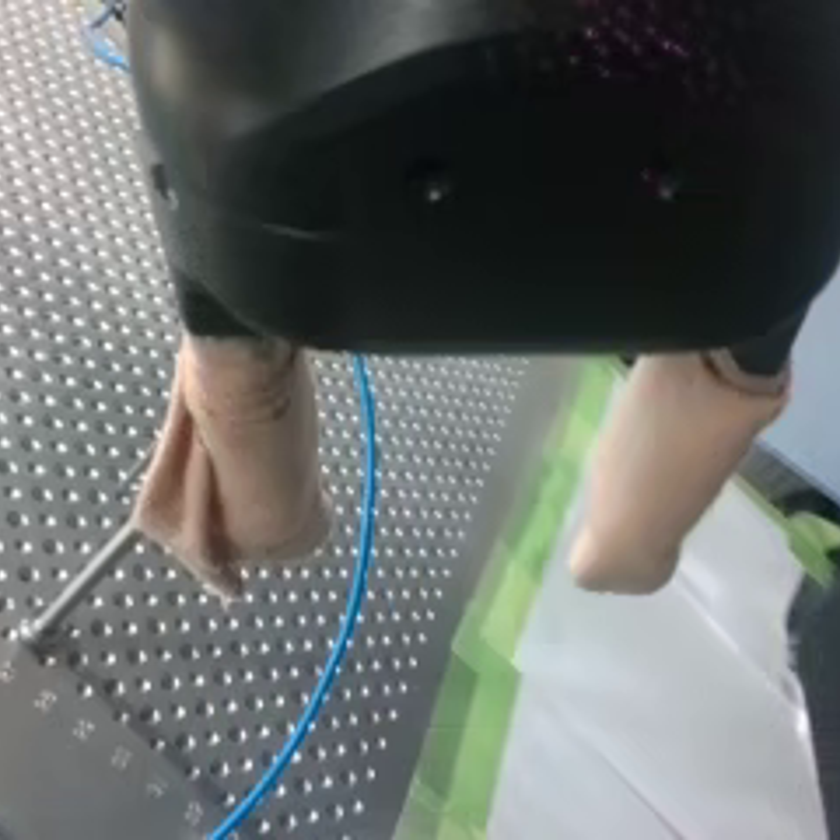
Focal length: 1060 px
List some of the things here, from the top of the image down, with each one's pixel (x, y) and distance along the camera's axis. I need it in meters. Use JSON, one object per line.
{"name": "metal rod", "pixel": [33, 631], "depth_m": 0.463}
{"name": "green tape", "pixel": [470, 726], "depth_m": 0.607}

